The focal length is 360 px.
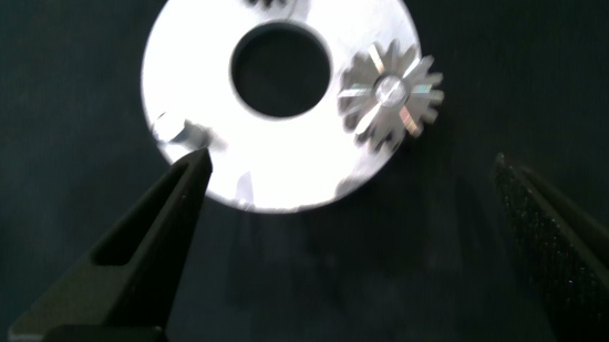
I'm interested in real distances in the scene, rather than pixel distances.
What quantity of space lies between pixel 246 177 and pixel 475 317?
0.421 feet

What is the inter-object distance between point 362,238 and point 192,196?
0.096 m

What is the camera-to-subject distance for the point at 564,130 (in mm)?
171

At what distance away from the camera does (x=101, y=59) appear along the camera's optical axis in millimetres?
193

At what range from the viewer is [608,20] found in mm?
174

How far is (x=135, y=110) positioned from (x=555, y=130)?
8.37 inches

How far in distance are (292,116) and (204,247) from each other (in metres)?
0.078

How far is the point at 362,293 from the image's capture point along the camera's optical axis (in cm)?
17.2

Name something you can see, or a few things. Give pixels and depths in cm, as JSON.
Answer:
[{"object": "mounted gear", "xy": [390, 95], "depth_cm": 14.2}, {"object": "disc", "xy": [189, 73], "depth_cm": 17.9}]

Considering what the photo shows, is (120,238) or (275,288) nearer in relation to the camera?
(120,238)

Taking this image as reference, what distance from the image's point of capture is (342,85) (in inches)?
5.87

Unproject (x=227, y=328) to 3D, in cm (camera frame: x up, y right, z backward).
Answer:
(-7.6, -3.7, -17.5)

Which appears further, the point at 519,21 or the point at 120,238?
the point at 519,21

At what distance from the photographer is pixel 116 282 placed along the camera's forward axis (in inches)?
2.83

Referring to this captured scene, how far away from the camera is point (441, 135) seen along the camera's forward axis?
0.176 m

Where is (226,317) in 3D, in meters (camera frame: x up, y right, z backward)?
(-0.071, -0.038, -0.176)

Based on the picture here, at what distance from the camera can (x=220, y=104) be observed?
0.177 meters

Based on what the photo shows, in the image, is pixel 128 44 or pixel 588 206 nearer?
pixel 588 206
